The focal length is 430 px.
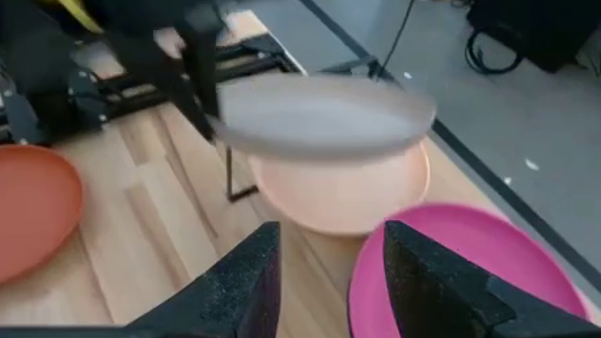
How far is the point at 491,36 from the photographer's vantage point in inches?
97.32

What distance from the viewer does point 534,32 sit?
2300mm

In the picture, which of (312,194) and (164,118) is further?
(164,118)

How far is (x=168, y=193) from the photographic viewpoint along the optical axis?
0.586m

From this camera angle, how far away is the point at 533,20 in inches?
89.21

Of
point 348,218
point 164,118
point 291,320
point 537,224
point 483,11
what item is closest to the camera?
point 348,218

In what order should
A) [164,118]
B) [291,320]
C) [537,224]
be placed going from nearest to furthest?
[291,320] < [164,118] < [537,224]

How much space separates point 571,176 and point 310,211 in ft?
6.240

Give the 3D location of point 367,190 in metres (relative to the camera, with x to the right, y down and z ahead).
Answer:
(0.070, 0.023, 0.448)

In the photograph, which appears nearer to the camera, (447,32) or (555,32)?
(555,32)

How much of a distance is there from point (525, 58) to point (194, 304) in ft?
9.070

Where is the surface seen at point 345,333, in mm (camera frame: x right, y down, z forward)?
(52, 191, 497)

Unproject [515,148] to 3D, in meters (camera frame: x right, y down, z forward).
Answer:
(0.996, -0.094, 1.972)

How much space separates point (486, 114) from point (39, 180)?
2014 millimetres

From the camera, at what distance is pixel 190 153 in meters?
0.634

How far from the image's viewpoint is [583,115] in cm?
217.8

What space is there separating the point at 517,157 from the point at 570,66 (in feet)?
3.155

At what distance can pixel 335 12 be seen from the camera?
2576 millimetres

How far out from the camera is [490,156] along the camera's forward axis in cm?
191.5

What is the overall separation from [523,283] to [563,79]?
8.019 feet

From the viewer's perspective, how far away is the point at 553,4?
7.097 ft

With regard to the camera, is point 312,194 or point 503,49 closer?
point 312,194

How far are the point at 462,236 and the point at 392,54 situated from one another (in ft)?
6.924
